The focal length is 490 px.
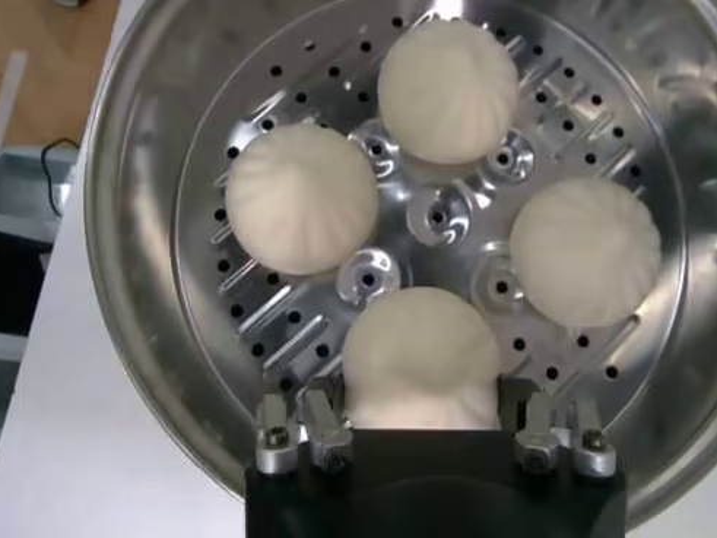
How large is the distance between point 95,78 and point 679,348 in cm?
145.5

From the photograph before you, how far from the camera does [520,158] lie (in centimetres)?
27.6

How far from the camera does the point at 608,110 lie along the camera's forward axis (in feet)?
0.893

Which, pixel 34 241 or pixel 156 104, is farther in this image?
pixel 34 241

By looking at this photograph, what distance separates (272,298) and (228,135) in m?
0.097

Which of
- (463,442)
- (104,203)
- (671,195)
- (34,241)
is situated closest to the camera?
(463,442)

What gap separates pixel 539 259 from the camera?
0.240 m

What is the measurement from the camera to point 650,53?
0.242m

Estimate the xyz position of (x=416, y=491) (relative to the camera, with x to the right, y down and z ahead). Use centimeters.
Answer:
(1.6, 6.0, 12.9)

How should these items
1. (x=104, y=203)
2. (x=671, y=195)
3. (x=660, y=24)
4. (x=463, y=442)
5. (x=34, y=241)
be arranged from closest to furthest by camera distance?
(x=463, y=442)
(x=104, y=203)
(x=660, y=24)
(x=671, y=195)
(x=34, y=241)

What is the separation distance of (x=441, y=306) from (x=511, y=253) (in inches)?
2.17

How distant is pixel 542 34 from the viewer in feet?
0.907

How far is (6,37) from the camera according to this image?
133.8 centimetres

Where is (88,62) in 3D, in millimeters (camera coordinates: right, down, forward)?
(-696, -534, 1309)

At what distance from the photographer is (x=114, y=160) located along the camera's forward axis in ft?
0.682

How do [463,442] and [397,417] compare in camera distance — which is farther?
[397,417]

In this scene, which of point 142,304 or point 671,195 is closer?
point 142,304

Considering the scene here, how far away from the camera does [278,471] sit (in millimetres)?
141

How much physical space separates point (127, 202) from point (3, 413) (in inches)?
36.85

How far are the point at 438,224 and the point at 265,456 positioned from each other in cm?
16.9

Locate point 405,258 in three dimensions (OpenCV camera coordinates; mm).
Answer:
(26, -6, 269)

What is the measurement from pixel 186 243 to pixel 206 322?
44 millimetres

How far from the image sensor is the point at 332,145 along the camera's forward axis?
0.795 ft
